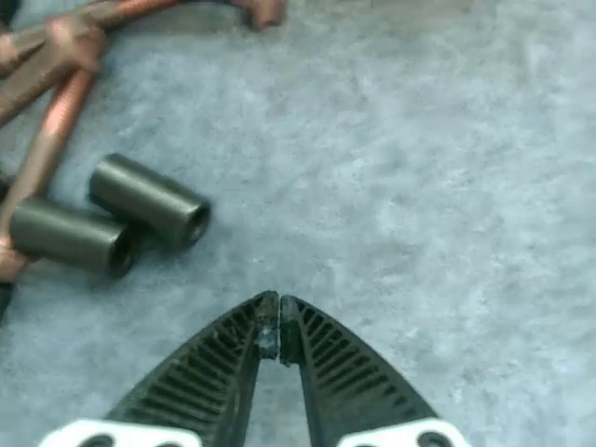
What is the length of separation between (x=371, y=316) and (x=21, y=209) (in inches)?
4.36

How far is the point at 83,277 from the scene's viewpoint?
0.14m

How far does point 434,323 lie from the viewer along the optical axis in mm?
129

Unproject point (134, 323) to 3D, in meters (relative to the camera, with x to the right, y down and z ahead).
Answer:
(-0.055, 0.032, 0.134)

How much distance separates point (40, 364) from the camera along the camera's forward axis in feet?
0.44

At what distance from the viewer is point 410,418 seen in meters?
0.08

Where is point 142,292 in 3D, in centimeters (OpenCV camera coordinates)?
(-5.3, 2.2, 13.5)

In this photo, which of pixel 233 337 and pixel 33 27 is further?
pixel 33 27

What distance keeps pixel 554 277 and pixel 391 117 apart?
0.07 metres

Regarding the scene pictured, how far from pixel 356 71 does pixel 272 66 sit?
28 mm

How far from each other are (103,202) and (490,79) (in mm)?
127

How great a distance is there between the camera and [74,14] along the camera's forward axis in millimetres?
137

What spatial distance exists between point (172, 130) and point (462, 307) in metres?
0.11

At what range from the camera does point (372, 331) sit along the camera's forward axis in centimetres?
12.9

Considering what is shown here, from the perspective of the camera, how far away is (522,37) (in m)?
0.14

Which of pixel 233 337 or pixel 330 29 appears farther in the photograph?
pixel 330 29

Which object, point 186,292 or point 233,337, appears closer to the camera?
point 233,337

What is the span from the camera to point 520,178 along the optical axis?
13.1cm

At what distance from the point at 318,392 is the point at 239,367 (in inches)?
0.74

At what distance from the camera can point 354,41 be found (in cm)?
14.0

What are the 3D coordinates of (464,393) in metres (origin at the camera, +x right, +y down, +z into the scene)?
(0.046, 0.051, 0.126)
